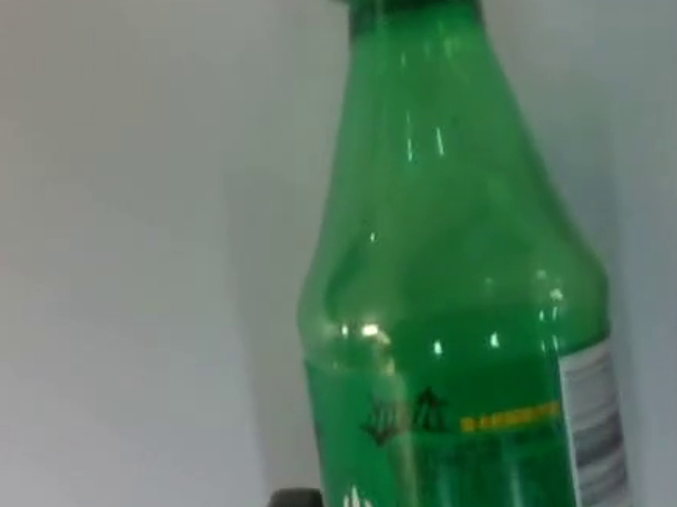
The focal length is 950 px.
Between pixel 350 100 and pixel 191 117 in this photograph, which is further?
pixel 191 117

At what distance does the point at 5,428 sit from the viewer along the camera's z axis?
21.2 centimetres

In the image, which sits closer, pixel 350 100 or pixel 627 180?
pixel 350 100

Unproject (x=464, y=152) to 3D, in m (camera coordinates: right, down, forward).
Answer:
(0.023, -0.018, 0.174)

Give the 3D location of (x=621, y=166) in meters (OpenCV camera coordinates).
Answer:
(0.065, -0.020, 0.221)

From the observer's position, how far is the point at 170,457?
215 mm

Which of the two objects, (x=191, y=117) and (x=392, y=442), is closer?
(x=392, y=442)

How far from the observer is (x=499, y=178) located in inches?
6.90

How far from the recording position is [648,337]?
22.3 centimetres

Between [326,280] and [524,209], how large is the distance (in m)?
0.04

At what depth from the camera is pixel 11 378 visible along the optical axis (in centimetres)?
21.2

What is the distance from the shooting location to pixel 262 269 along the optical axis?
0.705 feet

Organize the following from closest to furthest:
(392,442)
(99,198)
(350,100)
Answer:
(392,442) → (350,100) → (99,198)

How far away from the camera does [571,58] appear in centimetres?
21.9

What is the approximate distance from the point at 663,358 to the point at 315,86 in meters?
0.10

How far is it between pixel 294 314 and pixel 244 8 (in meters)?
0.07

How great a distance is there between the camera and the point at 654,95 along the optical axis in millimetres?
221

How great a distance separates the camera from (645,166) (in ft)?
0.73

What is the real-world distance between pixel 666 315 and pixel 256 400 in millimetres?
97

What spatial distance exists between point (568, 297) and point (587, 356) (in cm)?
1.1

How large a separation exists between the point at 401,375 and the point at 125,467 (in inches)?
3.25

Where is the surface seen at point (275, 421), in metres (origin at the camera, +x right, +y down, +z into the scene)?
(-0.014, 0.038, 0.217)

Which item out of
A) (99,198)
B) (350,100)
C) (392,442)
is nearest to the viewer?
(392,442)
